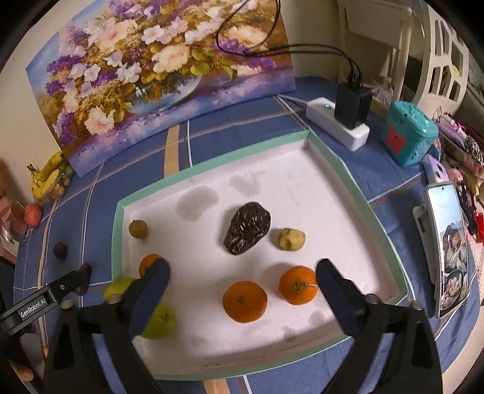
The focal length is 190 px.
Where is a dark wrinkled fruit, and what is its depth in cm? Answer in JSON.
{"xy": [251, 222], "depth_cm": 17.4}
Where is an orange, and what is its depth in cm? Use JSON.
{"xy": [244, 301], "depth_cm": 13.7}
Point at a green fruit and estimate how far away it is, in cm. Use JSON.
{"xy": [162, 323], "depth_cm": 13.6}
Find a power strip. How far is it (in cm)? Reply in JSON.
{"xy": [320, 111], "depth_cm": 25.9}
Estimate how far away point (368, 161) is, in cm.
22.5
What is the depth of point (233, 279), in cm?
17.8
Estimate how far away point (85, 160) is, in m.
0.331
